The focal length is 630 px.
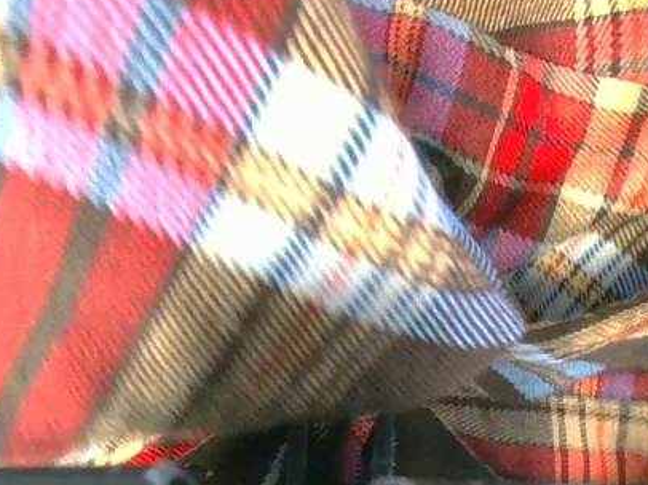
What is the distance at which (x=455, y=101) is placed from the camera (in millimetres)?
113

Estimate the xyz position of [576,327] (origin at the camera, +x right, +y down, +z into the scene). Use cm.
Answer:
(4.7, 1.6, 11.0)

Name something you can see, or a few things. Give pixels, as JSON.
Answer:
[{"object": "red shirt", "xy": [403, 187]}]

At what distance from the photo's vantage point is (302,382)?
0.086 metres

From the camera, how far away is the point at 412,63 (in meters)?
0.111

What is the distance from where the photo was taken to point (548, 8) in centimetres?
11.7

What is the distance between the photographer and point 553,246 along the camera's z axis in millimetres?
122

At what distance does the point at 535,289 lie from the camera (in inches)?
4.84

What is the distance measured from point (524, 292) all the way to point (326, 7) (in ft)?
0.241

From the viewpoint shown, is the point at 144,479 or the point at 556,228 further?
the point at 556,228

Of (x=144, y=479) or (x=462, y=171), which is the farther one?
(x=462, y=171)

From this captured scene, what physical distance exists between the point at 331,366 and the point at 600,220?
0.068m

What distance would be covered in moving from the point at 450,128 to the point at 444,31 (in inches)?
0.66

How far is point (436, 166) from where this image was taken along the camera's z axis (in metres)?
0.117

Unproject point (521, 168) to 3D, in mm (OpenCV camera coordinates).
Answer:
(38, -14, 118)

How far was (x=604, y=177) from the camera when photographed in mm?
117
